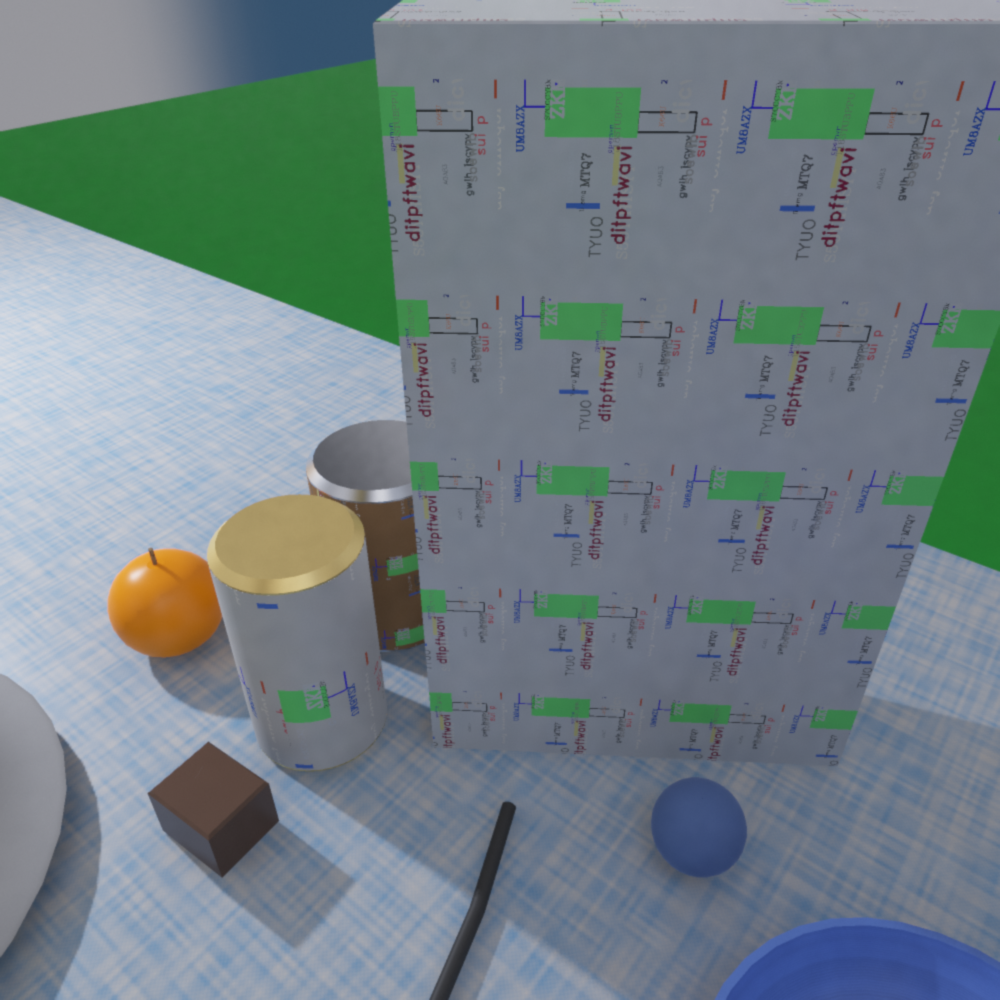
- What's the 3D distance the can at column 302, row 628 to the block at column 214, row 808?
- Around 8.7 cm.
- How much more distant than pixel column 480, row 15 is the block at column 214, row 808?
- 11.7 cm farther.
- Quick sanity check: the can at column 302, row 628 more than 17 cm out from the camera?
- Yes.
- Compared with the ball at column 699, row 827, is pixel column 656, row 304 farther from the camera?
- No.
